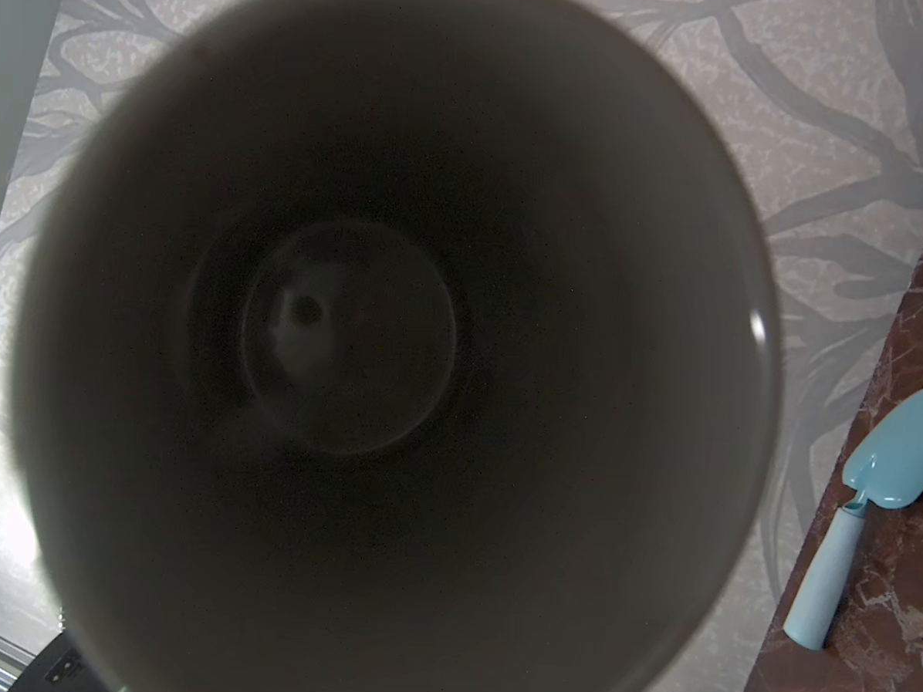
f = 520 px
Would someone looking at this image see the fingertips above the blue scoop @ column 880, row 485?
No.

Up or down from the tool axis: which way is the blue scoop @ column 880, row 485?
Down.

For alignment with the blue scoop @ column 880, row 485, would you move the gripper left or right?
Right.

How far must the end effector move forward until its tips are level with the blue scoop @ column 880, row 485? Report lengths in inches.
Approx. 8.9 in.

